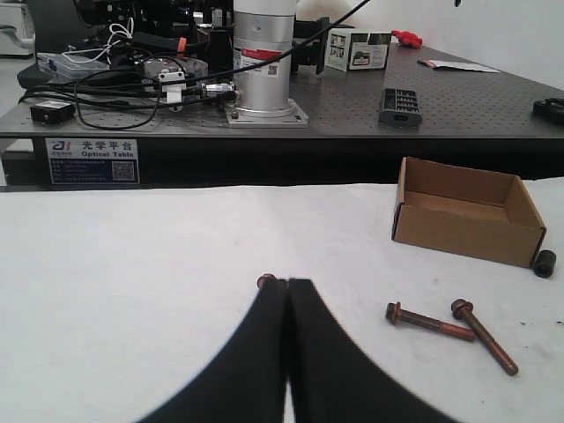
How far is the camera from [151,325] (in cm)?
36.8

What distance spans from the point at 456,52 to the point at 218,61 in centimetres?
106.5

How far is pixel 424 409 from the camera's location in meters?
0.06

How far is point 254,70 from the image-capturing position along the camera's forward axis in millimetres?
684

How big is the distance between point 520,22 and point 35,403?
4.700 feet

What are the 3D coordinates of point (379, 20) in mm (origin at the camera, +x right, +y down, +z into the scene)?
(496, -882, 2244)

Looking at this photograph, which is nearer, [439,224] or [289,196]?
[439,224]

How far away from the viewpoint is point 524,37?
125.0cm

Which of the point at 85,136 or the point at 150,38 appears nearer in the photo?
the point at 85,136

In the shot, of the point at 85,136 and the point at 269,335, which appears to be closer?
the point at 269,335

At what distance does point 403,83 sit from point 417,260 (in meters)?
0.71

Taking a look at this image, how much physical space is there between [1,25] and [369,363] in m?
3.41

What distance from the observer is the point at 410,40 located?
177.2cm

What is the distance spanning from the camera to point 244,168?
0.67 meters

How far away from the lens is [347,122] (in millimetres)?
744

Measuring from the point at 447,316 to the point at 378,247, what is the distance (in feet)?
0.39

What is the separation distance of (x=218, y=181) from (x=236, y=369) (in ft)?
1.99

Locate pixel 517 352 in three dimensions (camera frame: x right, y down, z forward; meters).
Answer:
(0.197, 0.134, 0.368)

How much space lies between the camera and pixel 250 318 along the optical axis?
3.67 inches

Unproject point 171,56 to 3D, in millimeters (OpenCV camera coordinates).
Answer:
(-197, -241, 776)

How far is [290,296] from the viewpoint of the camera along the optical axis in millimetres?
103

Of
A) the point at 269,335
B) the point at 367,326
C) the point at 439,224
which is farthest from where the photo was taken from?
the point at 439,224

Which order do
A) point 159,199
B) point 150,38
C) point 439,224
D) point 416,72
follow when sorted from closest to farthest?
point 439,224 → point 159,199 → point 150,38 → point 416,72
